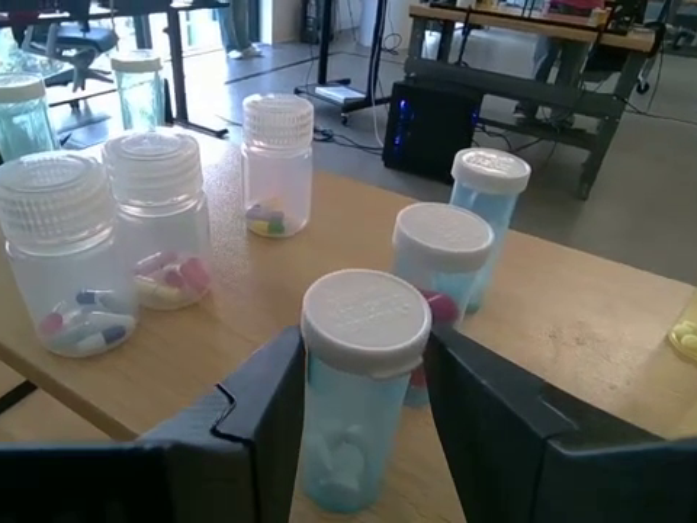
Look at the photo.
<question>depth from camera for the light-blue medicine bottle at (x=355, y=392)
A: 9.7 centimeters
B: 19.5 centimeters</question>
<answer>A</answer>
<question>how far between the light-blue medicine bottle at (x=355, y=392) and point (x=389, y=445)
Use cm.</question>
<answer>2.6 centimeters</answer>
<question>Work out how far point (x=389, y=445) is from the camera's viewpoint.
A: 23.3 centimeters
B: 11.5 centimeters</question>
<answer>B</answer>
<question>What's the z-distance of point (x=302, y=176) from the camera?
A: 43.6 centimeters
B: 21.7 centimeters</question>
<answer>B</answer>
